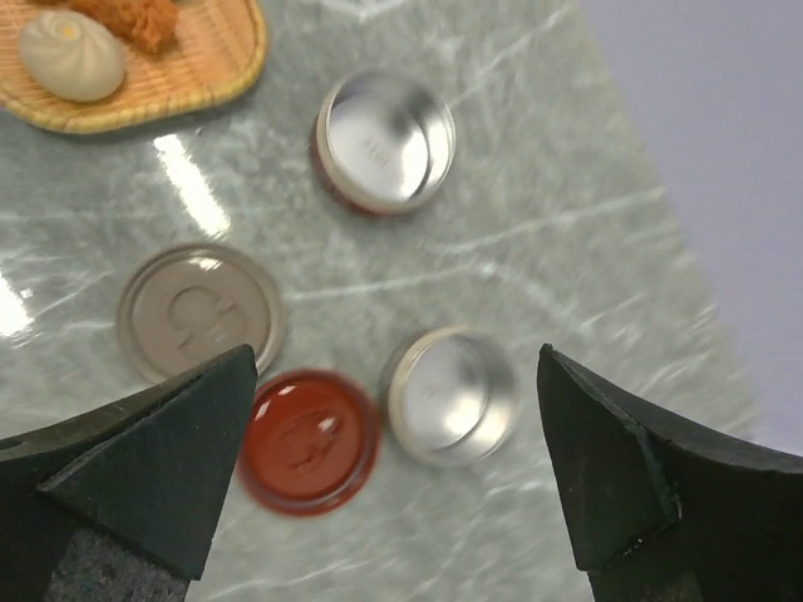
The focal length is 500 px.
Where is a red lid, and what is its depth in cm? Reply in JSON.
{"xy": [314, 432], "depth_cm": 40.4}
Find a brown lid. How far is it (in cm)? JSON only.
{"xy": [198, 300], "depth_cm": 37.4}
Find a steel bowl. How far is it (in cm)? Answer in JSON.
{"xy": [453, 389], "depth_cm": 45.6}
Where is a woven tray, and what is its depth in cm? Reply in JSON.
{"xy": [216, 62], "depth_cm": 38.0}
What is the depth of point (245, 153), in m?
0.40
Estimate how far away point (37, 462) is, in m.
0.07
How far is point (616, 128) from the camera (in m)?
0.57
